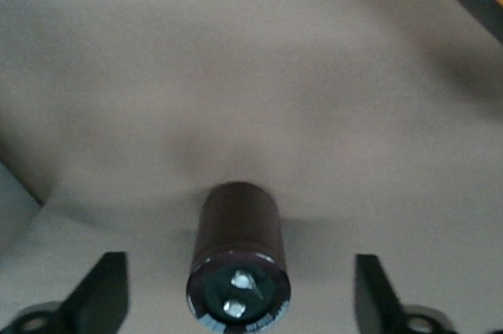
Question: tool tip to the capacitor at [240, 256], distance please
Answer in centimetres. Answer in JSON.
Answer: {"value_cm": 4.5}

